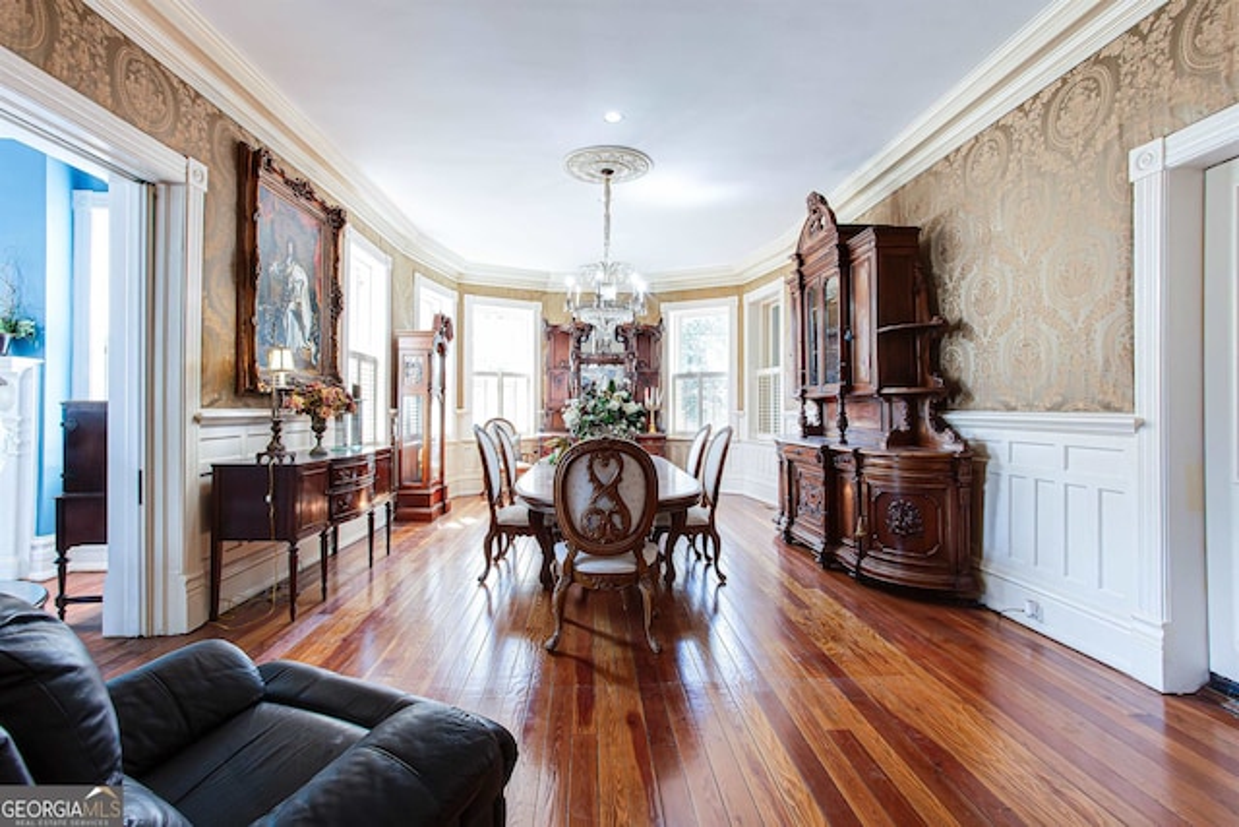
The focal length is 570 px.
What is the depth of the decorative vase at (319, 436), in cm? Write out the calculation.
Edges: (319, 415), (318, 457)
Actual span ≈ 26.1 cm
Span in the image = √((319 − 318)² + (457 − 415)²) = 42 px
Depth = focal length × actual span / span in the image = 570 × 26.1 / 42 = 354.2 cm
